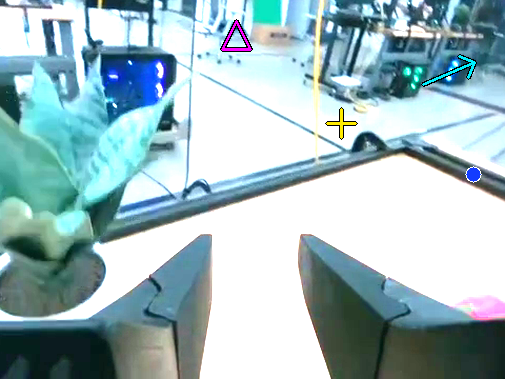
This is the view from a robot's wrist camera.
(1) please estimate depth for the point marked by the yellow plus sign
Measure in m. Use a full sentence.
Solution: The point marked by the yellow plus sign has a depth from the camera of 3.45m.
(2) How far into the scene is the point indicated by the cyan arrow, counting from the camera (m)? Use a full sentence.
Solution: In this image, the depth of the point indicated by the cyan arrow is roughly 5.08m.
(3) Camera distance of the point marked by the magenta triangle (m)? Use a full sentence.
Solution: The z-distance from the camera to the point marked by the magenta triangle is 5.53m.
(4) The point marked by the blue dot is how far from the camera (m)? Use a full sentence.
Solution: The depth of the point marked by the blue dot is 0.72m.
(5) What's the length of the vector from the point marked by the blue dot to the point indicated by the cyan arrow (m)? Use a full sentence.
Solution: The estimated distance from the point indicated by the cyan arrow to the point marked by the blue dot is 5.44m.
